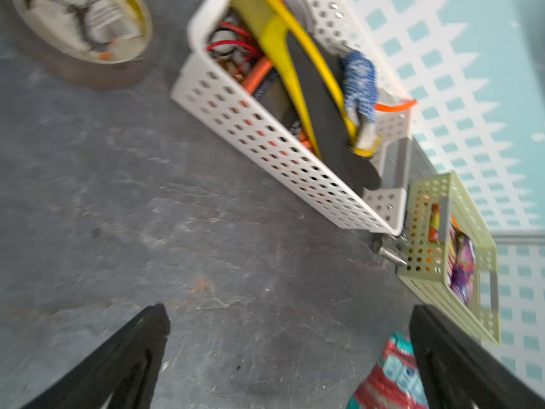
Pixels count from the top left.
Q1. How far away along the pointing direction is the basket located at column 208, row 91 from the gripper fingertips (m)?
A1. 0.150 metres.

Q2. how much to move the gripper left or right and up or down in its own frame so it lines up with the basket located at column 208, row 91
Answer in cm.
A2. 6.1 centimetres left, then 5.2 centimetres up.

